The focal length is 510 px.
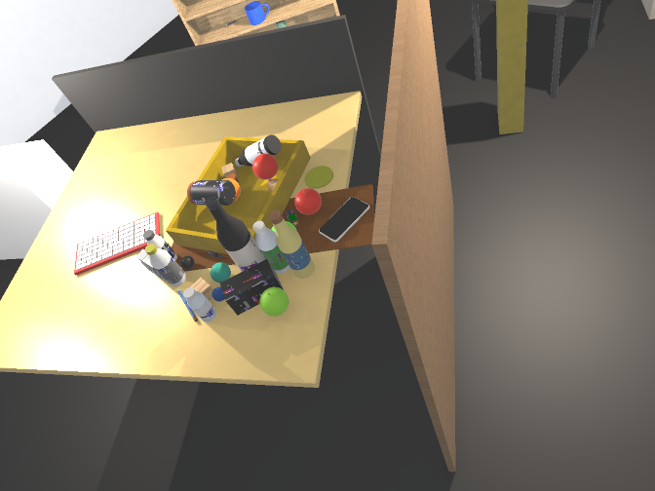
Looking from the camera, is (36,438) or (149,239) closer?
(149,239)

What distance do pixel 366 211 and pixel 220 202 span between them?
419 millimetres

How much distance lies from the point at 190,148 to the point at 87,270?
0.565 m

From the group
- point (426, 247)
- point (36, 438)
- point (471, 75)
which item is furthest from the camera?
point (471, 75)

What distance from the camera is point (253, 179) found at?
64.02 inches

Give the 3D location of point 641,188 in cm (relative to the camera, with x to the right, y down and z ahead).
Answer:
(120.3, -21.9, 201.4)

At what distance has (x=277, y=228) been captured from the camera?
1203 millimetres

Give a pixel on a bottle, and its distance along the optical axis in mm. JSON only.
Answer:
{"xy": [166, 265], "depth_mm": 1376}

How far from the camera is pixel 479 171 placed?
7.474 feet

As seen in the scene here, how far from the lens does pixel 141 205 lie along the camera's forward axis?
67.47 inches

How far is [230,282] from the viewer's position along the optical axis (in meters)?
1.305

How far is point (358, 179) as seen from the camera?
2.121 m

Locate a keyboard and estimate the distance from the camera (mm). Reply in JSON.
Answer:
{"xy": [115, 244], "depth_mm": 1606}

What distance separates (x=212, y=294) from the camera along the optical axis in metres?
1.351

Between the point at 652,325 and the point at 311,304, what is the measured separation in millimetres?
1173

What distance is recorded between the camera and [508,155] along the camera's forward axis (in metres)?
2.289

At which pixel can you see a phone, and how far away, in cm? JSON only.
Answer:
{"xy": [344, 219], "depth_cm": 141.5}

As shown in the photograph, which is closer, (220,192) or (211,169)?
(220,192)

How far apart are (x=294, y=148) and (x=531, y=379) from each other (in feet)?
3.526

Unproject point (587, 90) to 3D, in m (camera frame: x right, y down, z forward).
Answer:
(1.188, -0.712, 2.394)
